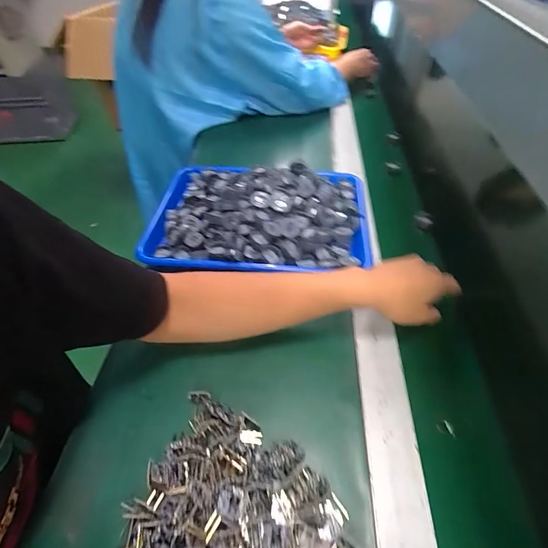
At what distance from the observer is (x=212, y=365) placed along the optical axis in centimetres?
38.4

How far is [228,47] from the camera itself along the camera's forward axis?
743 millimetres

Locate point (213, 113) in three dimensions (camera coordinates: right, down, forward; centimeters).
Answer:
(-14.6, -38.8, 81.5)

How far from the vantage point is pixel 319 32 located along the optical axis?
1157 mm

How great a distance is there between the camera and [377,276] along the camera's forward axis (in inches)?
14.72

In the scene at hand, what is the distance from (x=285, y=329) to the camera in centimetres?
42.4

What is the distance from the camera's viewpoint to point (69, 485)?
11.90 inches

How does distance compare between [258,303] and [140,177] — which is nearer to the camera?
[258,303]

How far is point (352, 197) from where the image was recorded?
22.06 inches

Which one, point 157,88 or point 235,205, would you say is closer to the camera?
point 235,205

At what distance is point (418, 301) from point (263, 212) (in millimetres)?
252

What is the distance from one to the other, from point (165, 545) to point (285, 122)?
0.871 meters

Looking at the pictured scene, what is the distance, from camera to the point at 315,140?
30.19 inches

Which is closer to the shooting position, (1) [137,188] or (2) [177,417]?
(2) [177,417]

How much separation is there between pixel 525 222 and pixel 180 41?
126.5cm

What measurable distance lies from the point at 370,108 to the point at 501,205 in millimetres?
734

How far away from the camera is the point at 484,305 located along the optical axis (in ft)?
2.330

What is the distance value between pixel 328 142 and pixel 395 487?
2.196 ft

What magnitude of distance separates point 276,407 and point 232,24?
760 mm

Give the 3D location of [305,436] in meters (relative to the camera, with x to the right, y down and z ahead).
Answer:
(0.032, 0.168, 0.342)

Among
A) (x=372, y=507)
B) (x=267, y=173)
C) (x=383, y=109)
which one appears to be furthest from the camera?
(x=383, y=109)

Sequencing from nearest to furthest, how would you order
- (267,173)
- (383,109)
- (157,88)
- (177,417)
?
(177,417) → (267,173) → (157,88) → (383,109)

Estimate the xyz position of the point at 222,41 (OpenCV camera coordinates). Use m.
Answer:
(-0.112, -0.504, 0.734)
